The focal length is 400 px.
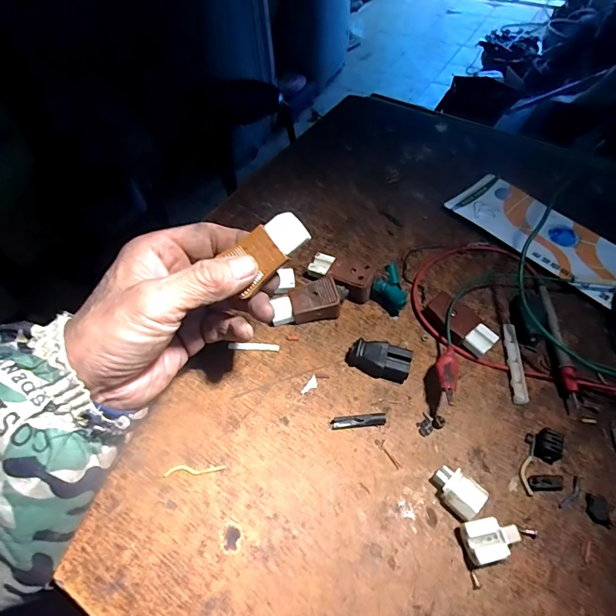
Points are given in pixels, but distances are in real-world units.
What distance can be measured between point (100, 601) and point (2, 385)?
0.463 ft

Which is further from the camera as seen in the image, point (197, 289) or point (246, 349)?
point (246, 349)

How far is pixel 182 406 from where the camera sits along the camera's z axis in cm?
30.3

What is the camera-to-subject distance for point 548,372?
12.44 inches

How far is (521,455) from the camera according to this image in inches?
11.00

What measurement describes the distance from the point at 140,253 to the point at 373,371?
184 mm

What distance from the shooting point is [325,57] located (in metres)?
2.389

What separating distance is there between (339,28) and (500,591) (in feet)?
9.400

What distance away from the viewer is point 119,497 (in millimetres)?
266

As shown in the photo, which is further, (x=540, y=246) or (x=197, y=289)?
(x=540, y=246)

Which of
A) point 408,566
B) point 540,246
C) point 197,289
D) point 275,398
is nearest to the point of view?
point 197,289

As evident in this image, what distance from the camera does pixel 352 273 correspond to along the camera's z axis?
34.7 centimetres

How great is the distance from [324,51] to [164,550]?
8.875ft

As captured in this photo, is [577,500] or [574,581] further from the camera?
[577,500]

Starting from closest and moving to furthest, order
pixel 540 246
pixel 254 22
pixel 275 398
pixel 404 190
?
pixel 275 398
pixel 540 246
pixel 404 190
pixel 254 22

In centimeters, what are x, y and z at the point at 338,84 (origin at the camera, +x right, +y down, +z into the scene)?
(18.0, -131.3, 235.2)

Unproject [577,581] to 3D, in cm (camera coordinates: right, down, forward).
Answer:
(16.0, 16.2, 23.8)

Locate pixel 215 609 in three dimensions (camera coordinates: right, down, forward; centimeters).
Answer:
(-5.3, 17.4, 23.1)

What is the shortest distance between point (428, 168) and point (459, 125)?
0.112m

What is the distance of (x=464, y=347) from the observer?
320 mm

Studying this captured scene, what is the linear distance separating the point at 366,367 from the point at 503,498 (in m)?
0.124

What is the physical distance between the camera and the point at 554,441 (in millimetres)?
271

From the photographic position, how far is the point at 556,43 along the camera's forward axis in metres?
2.154
